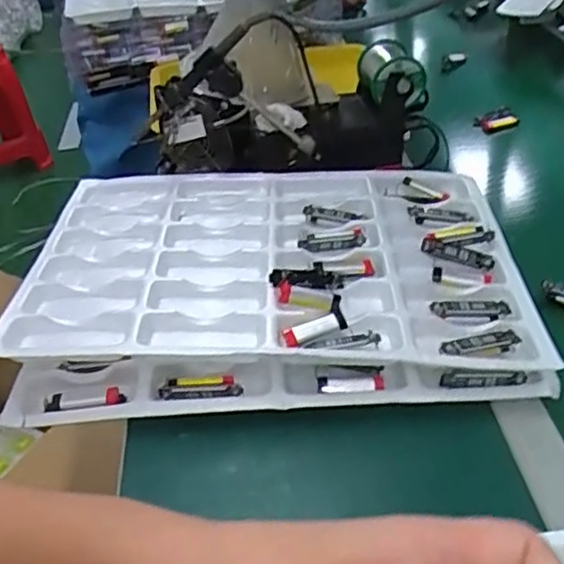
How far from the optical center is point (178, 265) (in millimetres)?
648

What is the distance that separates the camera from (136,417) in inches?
21.08

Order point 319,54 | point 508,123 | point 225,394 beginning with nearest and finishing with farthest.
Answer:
point 225,394 < point 508,123 < point 319,54

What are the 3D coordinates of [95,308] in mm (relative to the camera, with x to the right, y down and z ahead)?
(-166, 23, 588)

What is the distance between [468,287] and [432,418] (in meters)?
0.143

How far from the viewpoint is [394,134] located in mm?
849

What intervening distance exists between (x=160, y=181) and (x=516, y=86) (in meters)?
0.989

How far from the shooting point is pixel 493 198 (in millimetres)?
1640

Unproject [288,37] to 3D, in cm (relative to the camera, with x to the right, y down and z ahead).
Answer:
(0.8, -30.6, 81.4)

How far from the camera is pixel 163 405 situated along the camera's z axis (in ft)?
1.773

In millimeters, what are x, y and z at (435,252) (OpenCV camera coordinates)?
(152, -30, 656)

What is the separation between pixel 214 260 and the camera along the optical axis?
2.156ft

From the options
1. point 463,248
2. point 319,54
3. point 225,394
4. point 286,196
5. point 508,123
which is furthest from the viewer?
point 319,54

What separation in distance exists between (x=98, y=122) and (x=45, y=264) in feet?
4.056

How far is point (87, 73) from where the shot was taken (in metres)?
1.188

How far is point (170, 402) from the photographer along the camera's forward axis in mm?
545

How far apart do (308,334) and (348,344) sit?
0.035m

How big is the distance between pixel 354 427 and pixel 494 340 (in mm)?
138

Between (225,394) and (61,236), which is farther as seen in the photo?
(61,236)

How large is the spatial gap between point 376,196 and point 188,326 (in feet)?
0.912

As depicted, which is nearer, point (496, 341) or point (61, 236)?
point (496, 341)

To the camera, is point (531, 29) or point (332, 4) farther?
point (531, 29)

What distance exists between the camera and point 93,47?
127.0 cm
